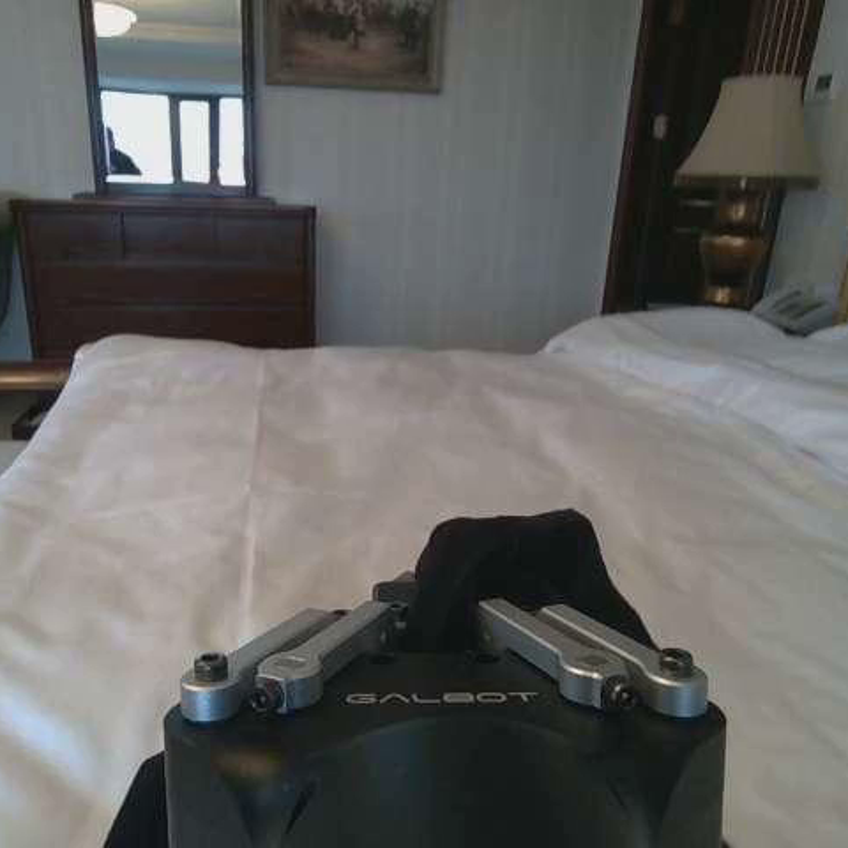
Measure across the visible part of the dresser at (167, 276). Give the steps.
True span ≈ 113.6 cm
Edges: (23, 279), (313, 273)
Apparent span = √((313 - 23)² + (279 - 273)²) = 290 px
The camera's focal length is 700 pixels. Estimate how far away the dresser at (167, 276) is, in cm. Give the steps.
Depth = focal length · true span / apparent span = 700 · 113.6 / 290 = 274.2 cm
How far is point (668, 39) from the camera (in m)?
3.144
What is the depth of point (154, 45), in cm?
289.2
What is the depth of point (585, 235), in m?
3.544
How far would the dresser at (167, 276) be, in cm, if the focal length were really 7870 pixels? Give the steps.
Depth = focal length · true span / apparent span = 7870 · 113.6 / 290 = 3082.9 cm
